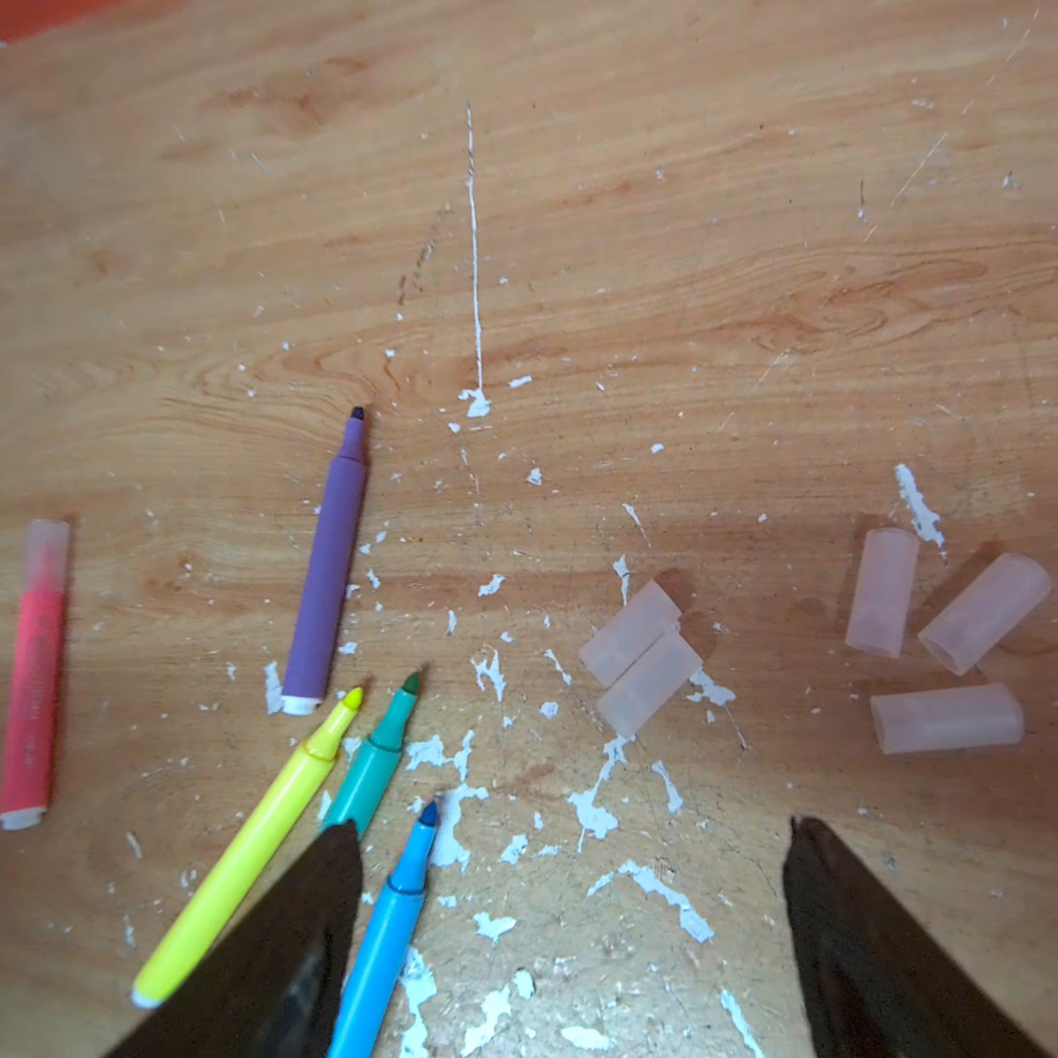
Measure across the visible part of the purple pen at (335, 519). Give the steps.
Real span ≈ 12.4 cm
Opposite edges: (299, 715), (357, 407)
Apparent span = sqrt((357 - 299)^2 + (715 - 407)^2) = 313 px
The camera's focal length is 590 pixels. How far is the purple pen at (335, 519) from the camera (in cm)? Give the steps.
Depth = focal length * real span / apparent span = 590 * 12.4 / 313 = 23.4 cm
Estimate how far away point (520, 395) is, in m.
0.257
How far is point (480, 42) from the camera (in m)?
0.337
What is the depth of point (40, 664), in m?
0.277
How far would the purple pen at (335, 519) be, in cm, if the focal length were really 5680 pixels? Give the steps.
Depth = focal length * real span / apparent span = 5680 * 12.4 / 313 = 225.0 cm
